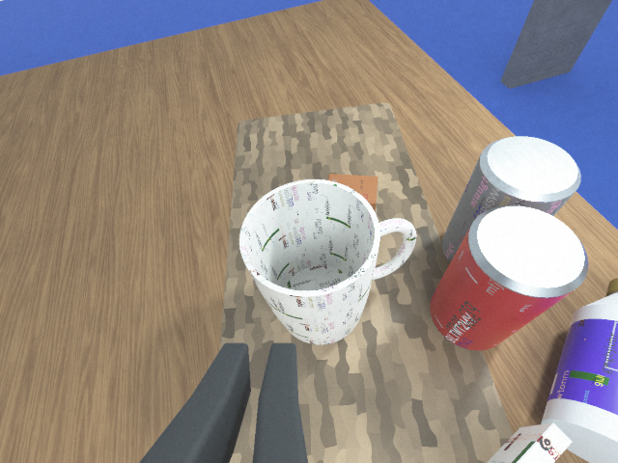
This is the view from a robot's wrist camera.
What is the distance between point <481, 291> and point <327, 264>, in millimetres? 154
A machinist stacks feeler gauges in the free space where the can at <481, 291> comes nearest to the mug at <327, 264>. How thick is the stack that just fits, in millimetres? 30
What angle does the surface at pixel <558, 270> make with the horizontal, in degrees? 0
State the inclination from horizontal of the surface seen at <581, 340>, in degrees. 67
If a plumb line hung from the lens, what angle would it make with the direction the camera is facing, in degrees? 35
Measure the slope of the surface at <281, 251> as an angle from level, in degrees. 87
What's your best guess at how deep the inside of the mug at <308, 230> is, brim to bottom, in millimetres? 118
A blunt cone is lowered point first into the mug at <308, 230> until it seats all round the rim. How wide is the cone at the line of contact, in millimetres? 86
